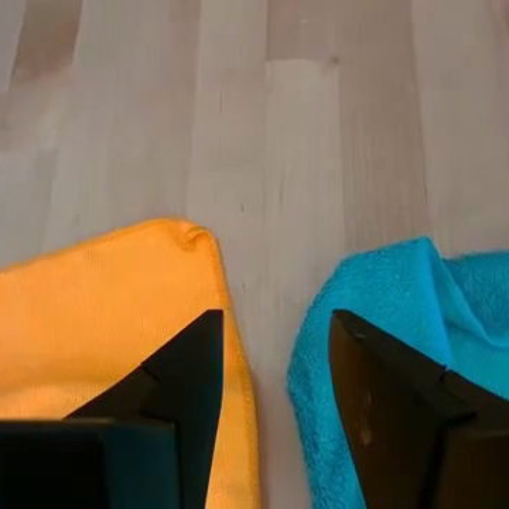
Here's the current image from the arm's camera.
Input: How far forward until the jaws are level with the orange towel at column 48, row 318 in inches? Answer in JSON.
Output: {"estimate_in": 6}
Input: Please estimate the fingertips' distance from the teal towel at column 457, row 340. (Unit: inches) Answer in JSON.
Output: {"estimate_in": 6}
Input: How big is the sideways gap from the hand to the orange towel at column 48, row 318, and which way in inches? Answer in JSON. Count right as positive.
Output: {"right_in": -5}
